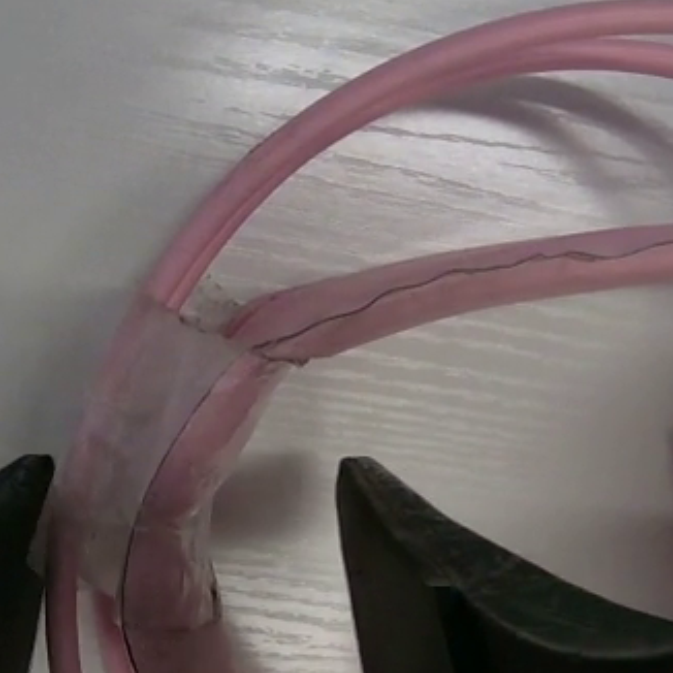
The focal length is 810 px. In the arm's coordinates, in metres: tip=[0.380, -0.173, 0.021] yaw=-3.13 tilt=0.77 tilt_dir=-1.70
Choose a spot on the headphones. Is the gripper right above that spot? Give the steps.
Headphones: pixel (184, 382)
Where the gripper would land: (193, 471)
Gap right in the image ≈ -0.005 m
Gap up in the image ≈ 0.022 m
Image right, in the arm's axes = (cos(yaw), sin(yaw)) = (cos(-3.13), sin(-3.13)) = (-1.000, -0.012)
Image up, in the arm's axes = (-sin(yaw), cos(yaw)) = (0.012, -1.000)
Move = gap right × image right + gap up × image up = -0.005 × (-1.000, -0.012) + 0.022 × (0.012, -1.000) = (0.005, -0.022) m
Target = tip + move = (0.380, -0.173) + (0.005, -0.022) = (0.385, -0.195) m
Distance to move = √(0.005² + (-0.022)²) = 0.023 m
Lined up (within 0.02 m)? 0.023 ≥ 0.02, so no
